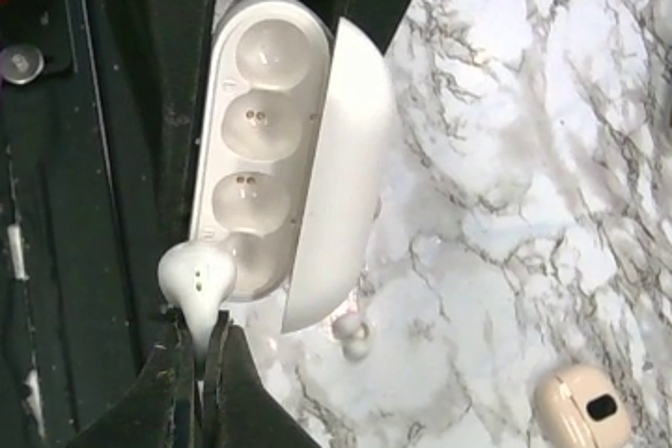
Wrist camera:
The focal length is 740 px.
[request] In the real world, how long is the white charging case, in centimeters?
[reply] 6.1 centimeters
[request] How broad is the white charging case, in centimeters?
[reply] 3.7 centimeters
